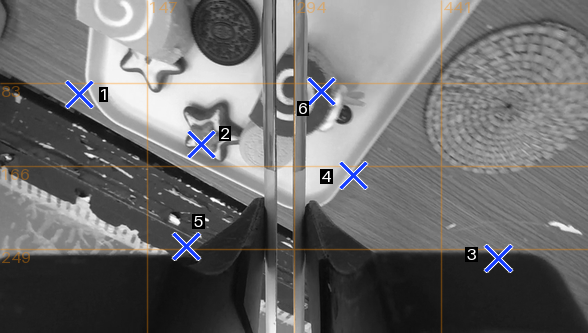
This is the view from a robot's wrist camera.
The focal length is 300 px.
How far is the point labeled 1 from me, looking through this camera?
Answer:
The z-distance from the camera to the point labeled 1 is 25.7 centimeters.
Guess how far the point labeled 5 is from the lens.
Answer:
Along the camera's viewing axis, the point labeled 5 is 33.1 centimeters out.
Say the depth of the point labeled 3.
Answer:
In this image, the depth of the point labeled 3 is roughly 3.4 centimeters.
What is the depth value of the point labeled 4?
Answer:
In camera coordinates, the point labeled 4 has a depth of 25.8 centimeters.
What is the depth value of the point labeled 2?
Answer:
The camera is separated from the point labeled 2 by 24.1 centimeters.
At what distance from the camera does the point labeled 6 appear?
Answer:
The point labeled 6 lies at roughly 18.9 centimeters from the camera.
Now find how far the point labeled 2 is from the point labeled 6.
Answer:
The direct distance between the point labeled 6 and the point labeled 2 works out to 10.8 centimeters.
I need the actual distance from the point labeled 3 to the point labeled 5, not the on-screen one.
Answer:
The actual distance between the point labeled 3 and the point labeled 5 is close to 33.6 centimeters.
